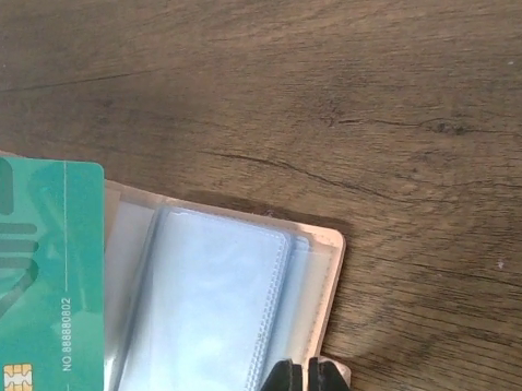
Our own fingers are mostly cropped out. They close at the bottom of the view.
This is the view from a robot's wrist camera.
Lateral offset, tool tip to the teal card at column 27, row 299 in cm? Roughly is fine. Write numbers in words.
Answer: Left nine centimetres.
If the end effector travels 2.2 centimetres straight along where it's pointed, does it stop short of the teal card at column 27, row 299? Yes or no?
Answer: Yes.
